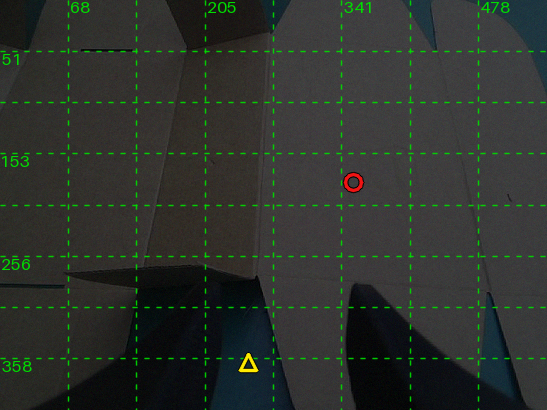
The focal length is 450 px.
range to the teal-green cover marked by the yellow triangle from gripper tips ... 0.23 m
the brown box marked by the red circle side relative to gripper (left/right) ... Right
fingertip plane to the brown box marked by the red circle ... 0.28 m
